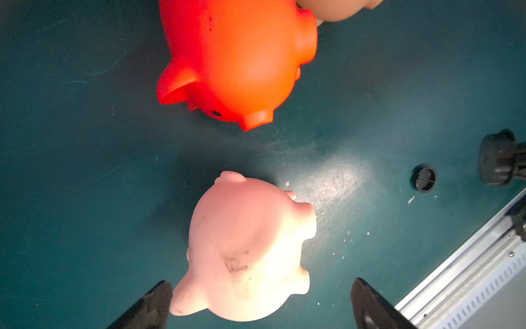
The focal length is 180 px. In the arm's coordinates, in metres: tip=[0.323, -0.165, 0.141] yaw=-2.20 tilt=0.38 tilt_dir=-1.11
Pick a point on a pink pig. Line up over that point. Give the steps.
Pink pig: at (251, 227)
Where the gripper would land: (251, 238)
Gap right in the picture ≈ 0.000 m
Gap up in the picture ≈ 0.006 m
Picture right, in the arm's axes = (cos(yaw), sin(yaw)) = (cos(-2.20), sin(-2.20)) = (-0.589, -0.808)
Picture up, in the arm's axes = (-sin(yaw), cos(yaw)) = (0.808, -0.589)
Move = gap right * picture right + gap up * picture up = 0.000 * (-0.589, -0.808) + 0.006 * (0.808, -0.589) = (0.005, -0.004) m
Goal = tip + move = (0.323, -0.165) + (0.005, -0.004) = (0.328, -0.169) m
Length of the move = sqrt(0.005^2 + (-0.004)^2) = 0.006 m
Lined up to begin with (within 0.02 m)? 0.006 < 0.02, so yes
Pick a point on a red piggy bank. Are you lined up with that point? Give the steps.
Red piggy bank: at (240, 45)
Where the gripper would land: (251, 238)
Gap right in the picture ≈ -0.006 m
Gap up in the picture ≈ 0.115 m
Picture right, in the arm's axes = (cos(yaw), sin(yaw)) = (cos(-2.20), sin(-2.20)) = (-0.589, -0.808)
Picture up, in the arm's axes = (-sin(yaw), cos(yaw)) = (0.808, -0.589)
Move = gap right * picture right + gap up * picture up = -0.006 * (-0.589, -0.808) + 0.115 * (0.808, -0.589) = (0.096, -0.063) m
Goal = tip + move = (0.323, -0.165) + (0.096, -0.063) = (0.419, -0.228) m
Length of the move = sqrt(0.096^2 + (-0.063)^2) = 0.115 m
Lined up (within 0.02 m)? 0.115 >= 0.02, so no
